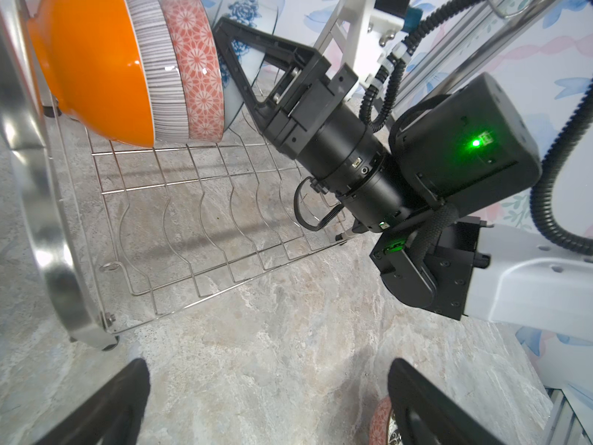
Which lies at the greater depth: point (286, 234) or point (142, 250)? Measured from the camera, the farther of point (286, 234) and point (142, 250) is point (286, 234).
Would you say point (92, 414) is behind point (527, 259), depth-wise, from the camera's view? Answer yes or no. no
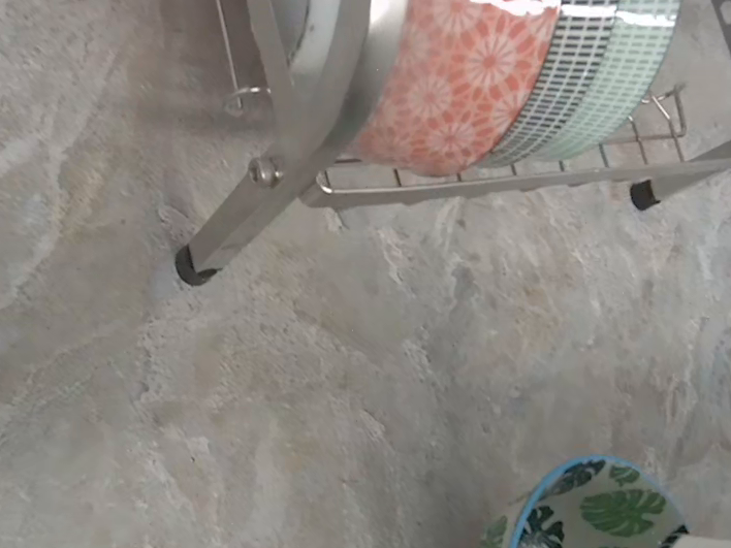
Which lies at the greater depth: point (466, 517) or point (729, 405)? Measured from the camera, the farther of point (466, 517) and point (729, 405) is point (729, 405).
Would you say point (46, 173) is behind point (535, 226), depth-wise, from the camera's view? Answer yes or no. no
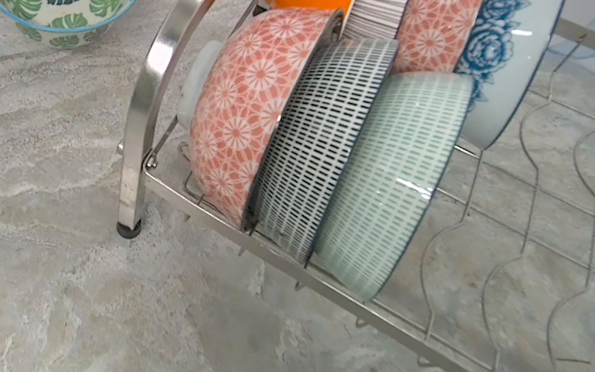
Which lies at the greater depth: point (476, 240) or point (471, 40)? Measured from the camera, the farther of point (476, 240) and point (471, 40) is point (476, 240).
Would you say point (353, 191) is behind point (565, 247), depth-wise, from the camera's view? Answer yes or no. no
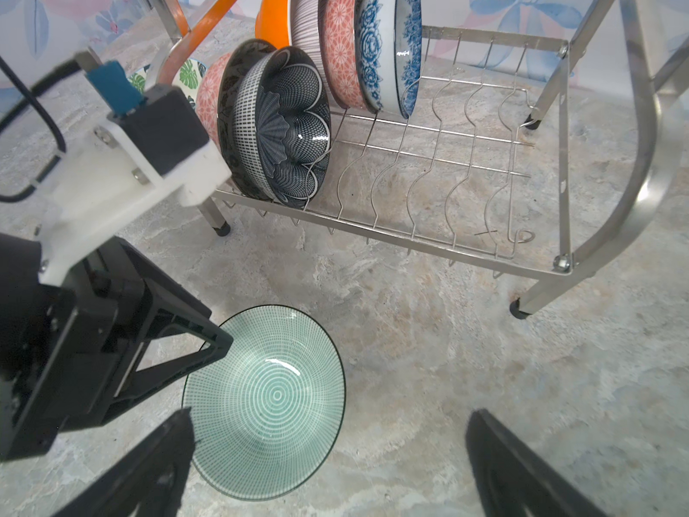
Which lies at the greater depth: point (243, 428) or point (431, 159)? Measured from the camera, the farther of point (243, 428) and point (431, 159) is point (431, 159).
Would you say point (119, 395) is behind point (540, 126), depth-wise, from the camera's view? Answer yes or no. no
